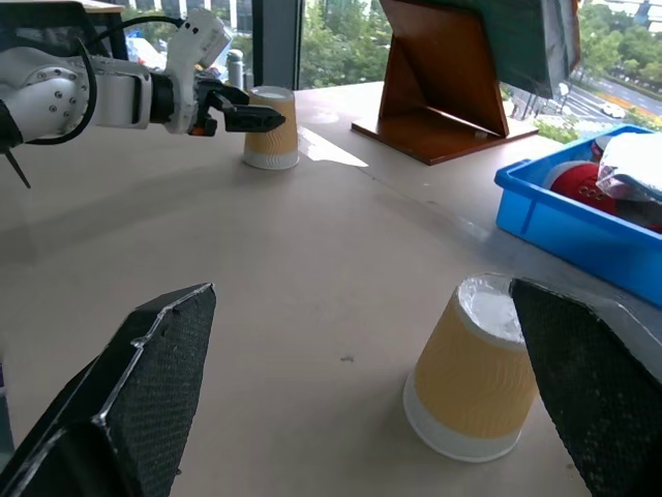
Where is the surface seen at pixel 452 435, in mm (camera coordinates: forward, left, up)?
(217, -68, -100)

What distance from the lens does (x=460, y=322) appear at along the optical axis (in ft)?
0.657

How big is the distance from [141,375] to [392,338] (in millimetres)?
243

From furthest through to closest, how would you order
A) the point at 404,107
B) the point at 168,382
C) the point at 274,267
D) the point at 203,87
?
the point at 404,107 > the point at 203,87 > the point at 274,267 > the point at 168,382

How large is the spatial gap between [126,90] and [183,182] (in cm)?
12.2

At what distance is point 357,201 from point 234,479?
31.0 centimetres

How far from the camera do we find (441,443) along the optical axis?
22.3cm

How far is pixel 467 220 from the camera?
43.5cm

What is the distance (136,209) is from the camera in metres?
0.408

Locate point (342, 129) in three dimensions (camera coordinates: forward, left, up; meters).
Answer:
(0.640, -0.027, 0.187)

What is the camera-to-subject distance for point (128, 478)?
61 mm

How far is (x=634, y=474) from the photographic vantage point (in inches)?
2.39

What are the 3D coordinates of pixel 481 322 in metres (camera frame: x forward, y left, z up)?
(0.194, -0.075, -0.035)

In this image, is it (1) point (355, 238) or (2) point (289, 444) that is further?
(1) point (355, 238)

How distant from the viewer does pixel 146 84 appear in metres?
0.368

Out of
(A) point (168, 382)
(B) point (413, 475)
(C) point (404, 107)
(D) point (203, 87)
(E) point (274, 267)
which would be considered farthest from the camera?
(C) point (404, 107)

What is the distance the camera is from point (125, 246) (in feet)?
1.177

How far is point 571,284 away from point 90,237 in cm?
43.5

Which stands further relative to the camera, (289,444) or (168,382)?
(289,444)

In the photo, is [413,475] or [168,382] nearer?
[168,382]

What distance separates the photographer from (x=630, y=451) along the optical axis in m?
0.061

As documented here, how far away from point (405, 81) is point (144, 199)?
454mm

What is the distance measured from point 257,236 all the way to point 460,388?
0.237 meters
